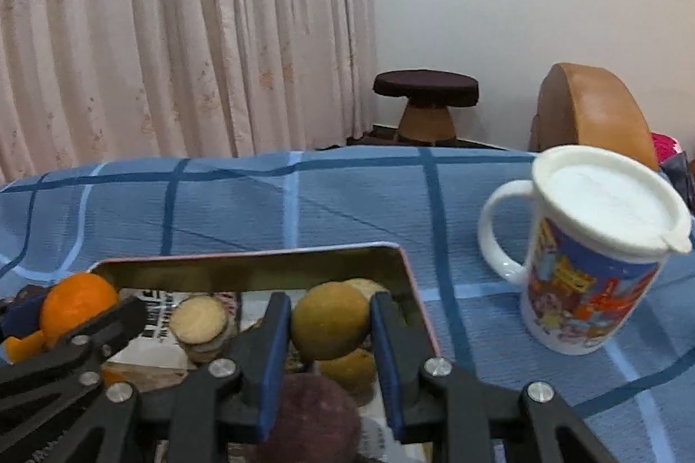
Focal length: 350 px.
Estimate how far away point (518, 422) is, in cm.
6.0
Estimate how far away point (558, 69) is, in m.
1.022
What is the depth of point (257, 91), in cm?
153.5
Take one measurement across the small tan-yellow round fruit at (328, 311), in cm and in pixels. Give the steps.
Actual span: about 2.6 cm
Endpoints: (326, 283), (332, 359)
Apparent span = sqrt((332 - 326)^2 + (359 - 283)^2) = 76 px
